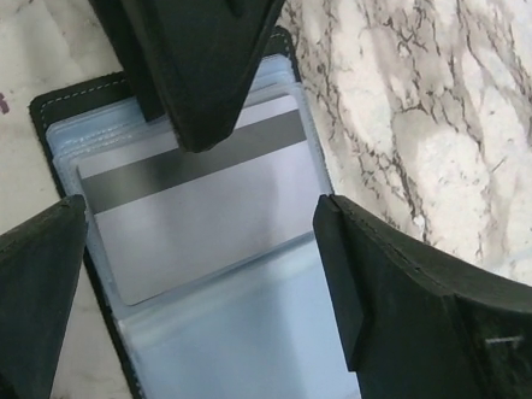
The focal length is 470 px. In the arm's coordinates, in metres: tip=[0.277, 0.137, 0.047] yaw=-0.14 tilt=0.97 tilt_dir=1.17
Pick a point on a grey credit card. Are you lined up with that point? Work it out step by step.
Grey credit card: at (179, 216)
Spot straight below the gripper: (185, 204)
Error right in the picture ≈ -0.001 m
Error up in the picture ≈ -0.004 m
Picture right, in the arm's axes = (cos(yaw), sin(yaw)) = (cos(-0.14), sin(-0.14)) = (0.990, -0.140)
Picture up, in the arm's axes = (-sin(yaw), cos(yaw)) = (0.140, 0.990)
Move = error right × picture right + error up × picture up = -0.001 × (0.990, -0.140) + (-0.004) × (0.140, 0.990) = (-0.002, -0.004) m
Target = tip + move = (0.277, 0.137) + (-0.002, -0.004) = (0.275, 0.133) m
Length of the move = √((-0.002)² + (-0.004)²) = 0.004 m
Lined up (within 0.02 m)? 0.004 < 0.02, so yes
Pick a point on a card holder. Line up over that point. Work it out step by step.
Card holder: at (204, 267)
Spot straight below the gripper: (185, 204)
Error right in the picture ≈ 0.010 m
Error up in the picture ≈ -0.025 m
Picture right, in the arm's axes = (cos(yaw), sin(yaw)) = (cos(-0.14), sin(-0.14)) = (0.990, -0.140)
Picture up, in the arm's axes = (-sin(yaw), cos(yaw)) = (0.140, 0.990)
Move = error right × picture right + error up × picture up = 0.010 × (0.990, -0.140) + (-0.025) × (0.140, 0.990) = (0.006, -0.026) m
Target = tip + move = (0.277, 0.137) + (0.006, -0.026) = (0.283, 0.111) m
Length of the move = √(0.006² + (-0.026)²) = 0.027 m
Lined up already (within 0.02 m)? 0.027 ≥ 0.02, so no
